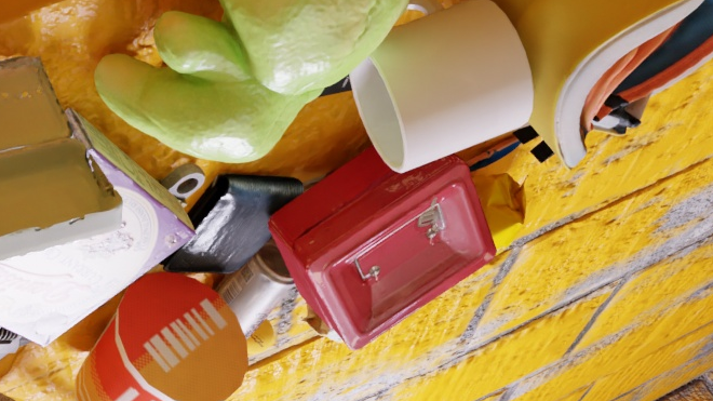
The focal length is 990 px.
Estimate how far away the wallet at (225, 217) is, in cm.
81.7
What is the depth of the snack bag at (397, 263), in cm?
97.6
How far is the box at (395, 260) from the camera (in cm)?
82.3
